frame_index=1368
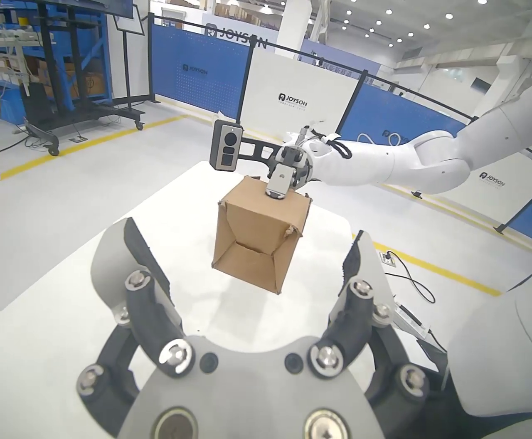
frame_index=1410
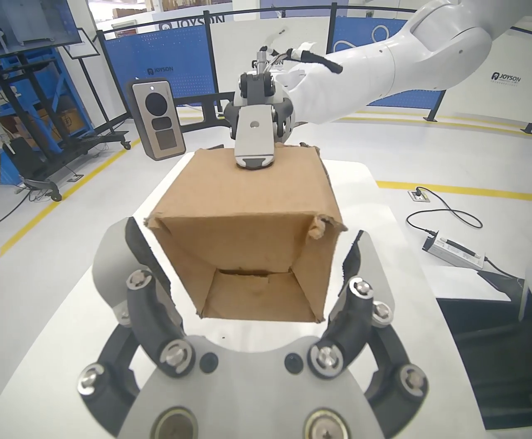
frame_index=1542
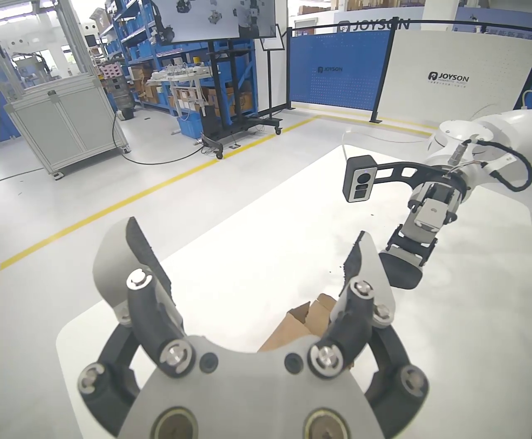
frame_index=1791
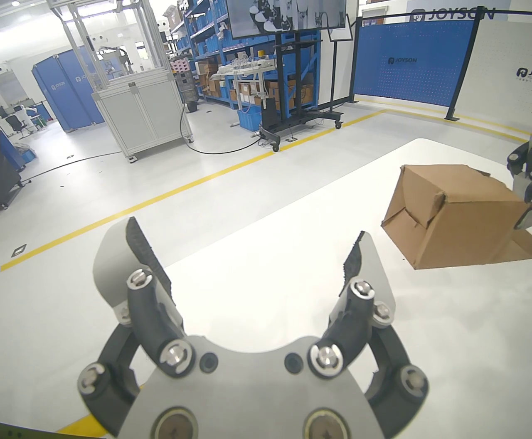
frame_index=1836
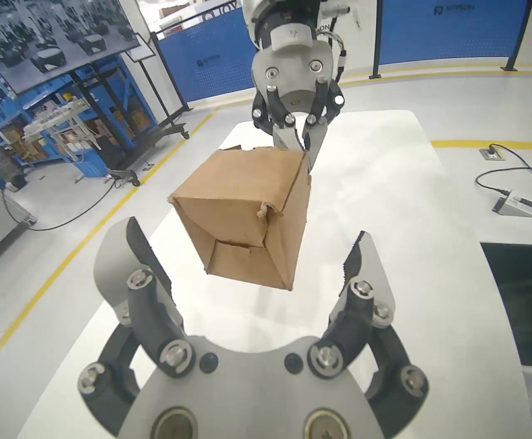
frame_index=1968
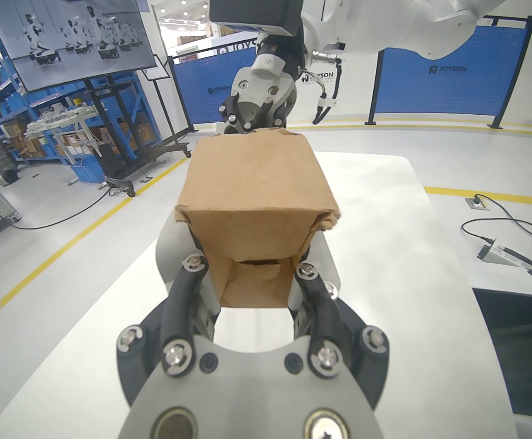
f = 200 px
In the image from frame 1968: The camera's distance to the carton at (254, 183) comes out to 0.09 m.
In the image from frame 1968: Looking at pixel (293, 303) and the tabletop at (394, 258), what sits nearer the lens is pixel (293, 303).
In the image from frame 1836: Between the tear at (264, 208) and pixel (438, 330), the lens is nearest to the tear at (264, 208).
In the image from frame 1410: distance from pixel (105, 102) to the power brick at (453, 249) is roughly 3.97 m
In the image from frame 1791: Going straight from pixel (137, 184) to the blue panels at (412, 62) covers 3.69 m.
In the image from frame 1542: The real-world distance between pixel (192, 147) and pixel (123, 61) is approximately 4.11 m.
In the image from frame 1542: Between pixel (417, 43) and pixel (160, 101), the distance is 4.43 m.
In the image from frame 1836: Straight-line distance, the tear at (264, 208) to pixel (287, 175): 0.03 m.
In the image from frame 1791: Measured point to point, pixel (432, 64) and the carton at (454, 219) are 3.43 m apart.
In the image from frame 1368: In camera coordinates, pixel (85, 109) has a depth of 1.96 m.
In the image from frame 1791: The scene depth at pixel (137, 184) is 2.12 m.
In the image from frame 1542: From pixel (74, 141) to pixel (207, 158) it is 1.63 m.
